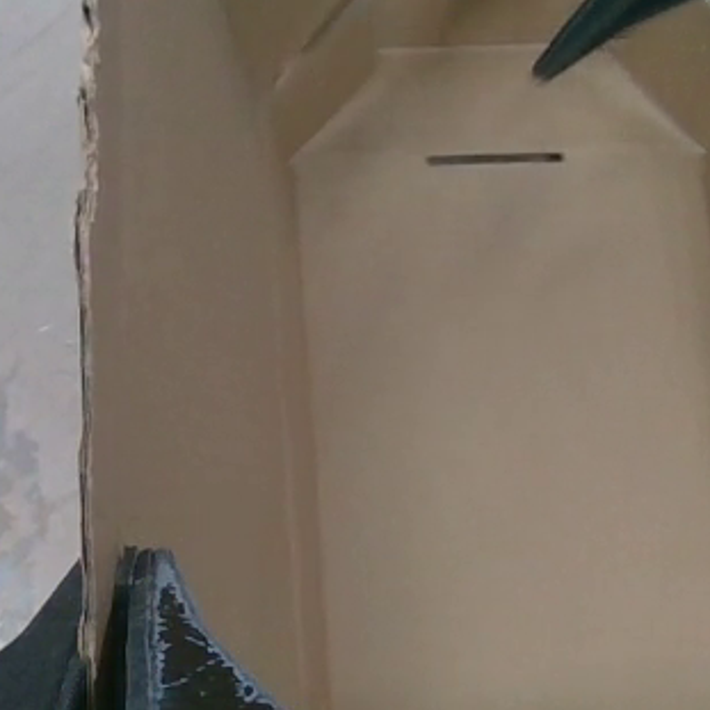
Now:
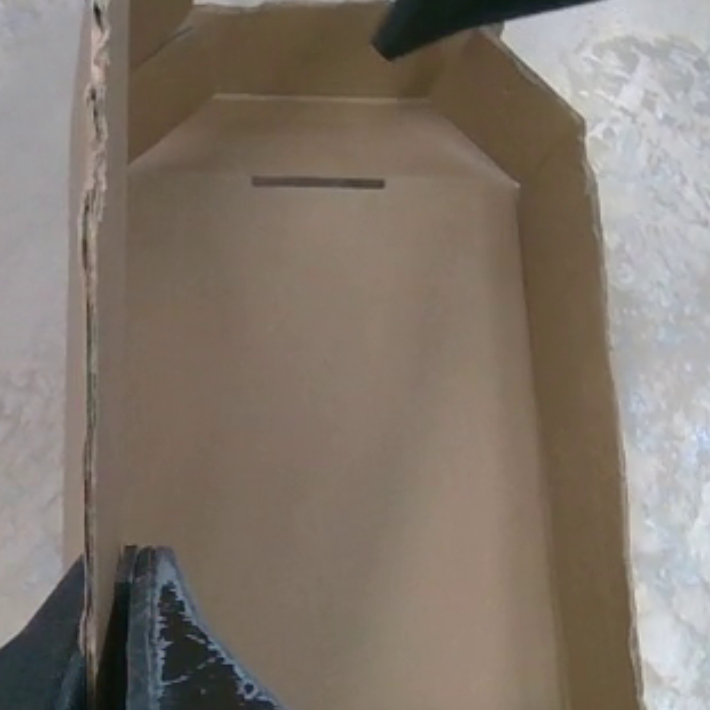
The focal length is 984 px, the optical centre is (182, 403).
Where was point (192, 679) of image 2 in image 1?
on the gripper
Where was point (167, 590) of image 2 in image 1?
on the gripper
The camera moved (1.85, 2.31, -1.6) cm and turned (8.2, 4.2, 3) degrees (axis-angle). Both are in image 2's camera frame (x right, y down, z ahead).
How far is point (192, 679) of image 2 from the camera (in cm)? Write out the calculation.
Same point in image 1: it moves with the camera, so can't triangulate
Depth ≈ 9.3 cm
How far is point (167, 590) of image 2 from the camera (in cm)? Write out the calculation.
Same point in image 1: it moves with the camera, so can't triangulate
Depth ≈ 12.4 cm
